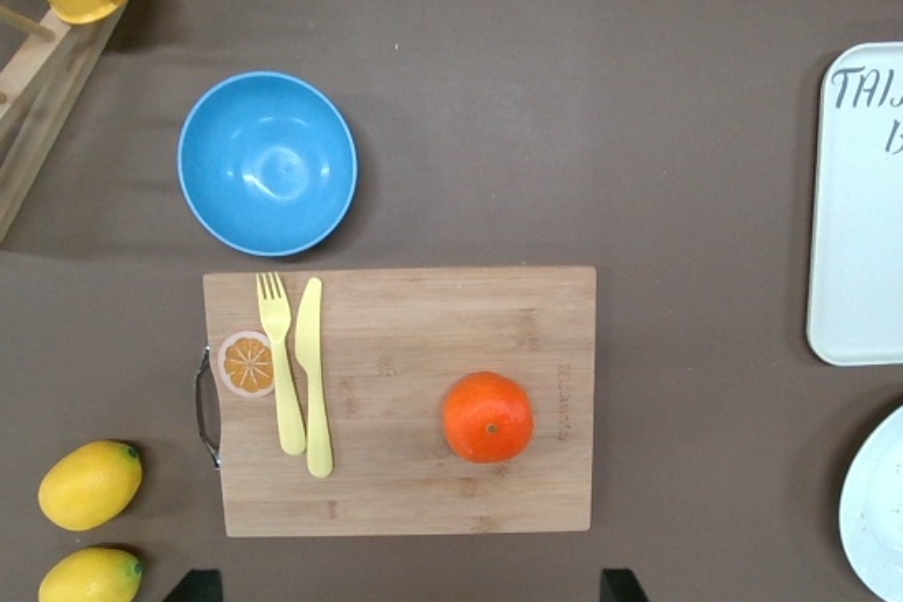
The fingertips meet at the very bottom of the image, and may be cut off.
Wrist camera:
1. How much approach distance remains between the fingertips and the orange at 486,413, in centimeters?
33.0 centimeters
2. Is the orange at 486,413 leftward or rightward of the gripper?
Right
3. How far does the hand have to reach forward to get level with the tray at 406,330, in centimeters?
38.2 centimeters
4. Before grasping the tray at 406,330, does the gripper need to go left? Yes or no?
Yes
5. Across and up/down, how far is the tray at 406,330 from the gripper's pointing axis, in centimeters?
3.0 centimeters to the left / 3.8 centimeters up
